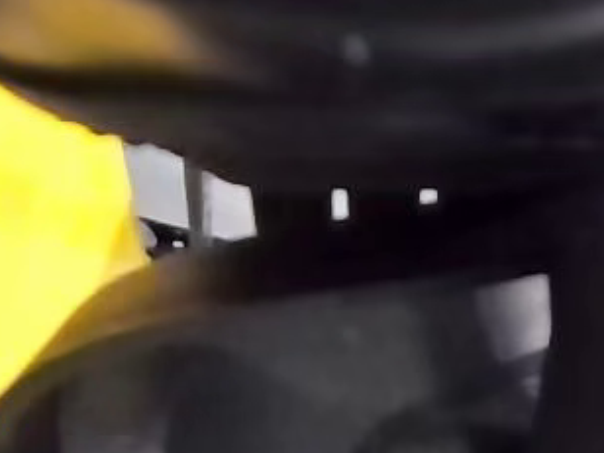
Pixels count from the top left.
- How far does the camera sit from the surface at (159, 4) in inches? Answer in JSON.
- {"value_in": 2.1}
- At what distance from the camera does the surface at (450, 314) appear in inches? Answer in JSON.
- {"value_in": 3.2}
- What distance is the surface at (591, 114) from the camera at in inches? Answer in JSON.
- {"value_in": 2.1}
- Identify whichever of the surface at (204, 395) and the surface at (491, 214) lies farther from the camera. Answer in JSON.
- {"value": "surface at (204, 395)"}
